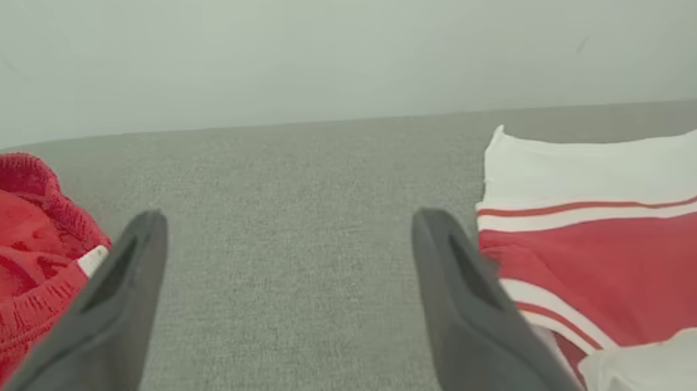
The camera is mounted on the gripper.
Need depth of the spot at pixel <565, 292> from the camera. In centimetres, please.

26.4cm

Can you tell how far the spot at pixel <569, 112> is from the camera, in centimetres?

47.8cm

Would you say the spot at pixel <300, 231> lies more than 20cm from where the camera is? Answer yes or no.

Yes

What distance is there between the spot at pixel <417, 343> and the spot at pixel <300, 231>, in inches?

3.9in

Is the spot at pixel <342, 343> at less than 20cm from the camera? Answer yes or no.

No

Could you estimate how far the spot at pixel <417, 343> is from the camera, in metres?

0.261m

